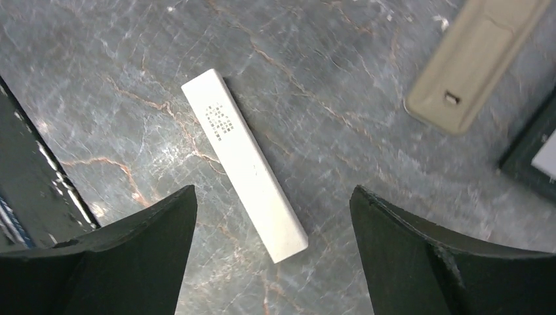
Operator: Depth reading at point x=204, y=160 in mm? Tell me briefly.
Robot: About 238 mm.
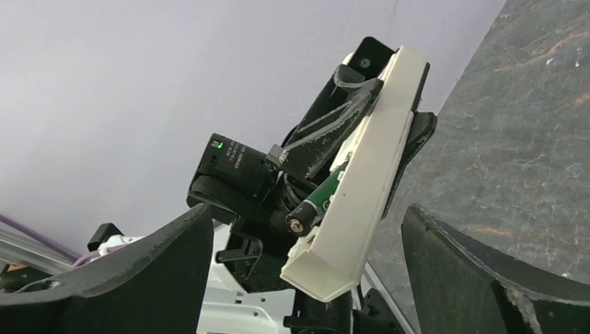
Operator: Depth reading at point x=281, y=294 in mm? Tell me briefly.
Robot: About 472 mm.
